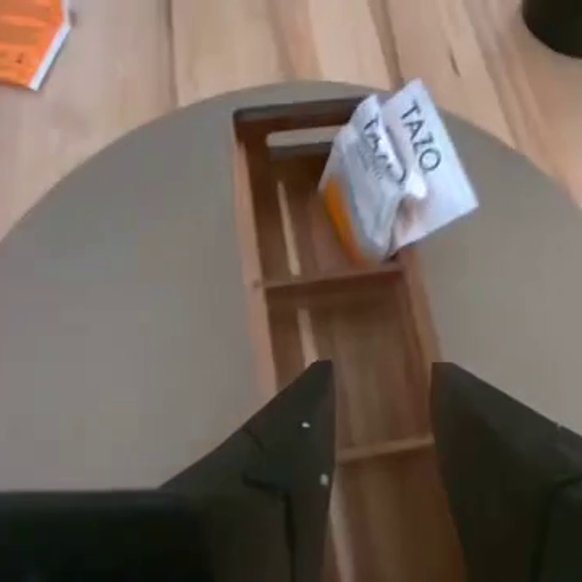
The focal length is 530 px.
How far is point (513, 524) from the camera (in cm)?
7.0
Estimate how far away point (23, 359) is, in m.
0.262
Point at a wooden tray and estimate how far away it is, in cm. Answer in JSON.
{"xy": [338, 312], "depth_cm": 27.1}
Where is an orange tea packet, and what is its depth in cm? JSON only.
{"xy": [12, 31], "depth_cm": 33.6}
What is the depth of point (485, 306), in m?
0.289
